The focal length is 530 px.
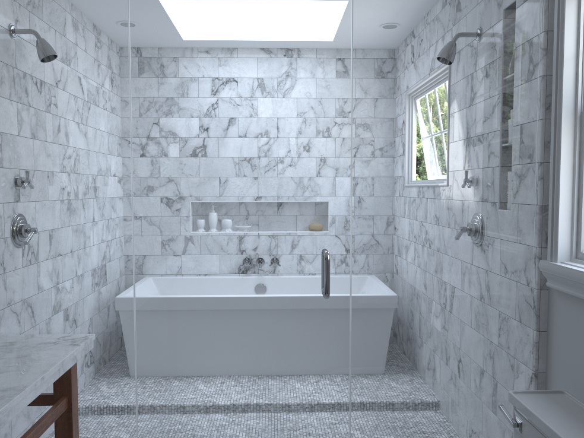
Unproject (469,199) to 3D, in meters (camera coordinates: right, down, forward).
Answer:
(1.74, -0.19, 5.18)

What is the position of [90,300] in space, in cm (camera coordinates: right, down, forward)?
(-200, 80, 521)

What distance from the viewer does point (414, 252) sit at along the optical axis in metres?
5.72

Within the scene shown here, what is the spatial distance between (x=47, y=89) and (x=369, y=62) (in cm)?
397

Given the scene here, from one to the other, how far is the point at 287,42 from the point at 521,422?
6.02 meters

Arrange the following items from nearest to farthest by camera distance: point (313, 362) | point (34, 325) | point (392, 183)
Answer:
point (34, 325)
point (313, 362)
point (392, 183)

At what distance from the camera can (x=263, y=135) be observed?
655 cm

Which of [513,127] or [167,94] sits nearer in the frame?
[513,127]

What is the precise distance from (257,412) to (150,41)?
15.8 ft

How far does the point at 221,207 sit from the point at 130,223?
1075 mm

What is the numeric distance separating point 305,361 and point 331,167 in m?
2.52

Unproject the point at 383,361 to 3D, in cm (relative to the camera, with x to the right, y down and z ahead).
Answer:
(90, 139, 515)

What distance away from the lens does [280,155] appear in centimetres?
646

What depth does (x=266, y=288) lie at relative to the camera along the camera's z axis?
19.0ft

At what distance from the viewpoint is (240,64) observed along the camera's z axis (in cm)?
687

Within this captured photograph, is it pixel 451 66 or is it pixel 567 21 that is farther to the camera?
pixel 451 66

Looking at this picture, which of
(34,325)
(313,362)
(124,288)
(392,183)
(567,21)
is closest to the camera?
(567,21)

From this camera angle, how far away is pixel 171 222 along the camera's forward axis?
6.11m

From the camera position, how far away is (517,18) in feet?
18.2

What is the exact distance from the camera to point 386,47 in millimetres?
7089

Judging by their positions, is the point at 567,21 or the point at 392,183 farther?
the point at 392,183

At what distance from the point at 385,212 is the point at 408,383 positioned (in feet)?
7.01

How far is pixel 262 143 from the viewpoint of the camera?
6.50 m
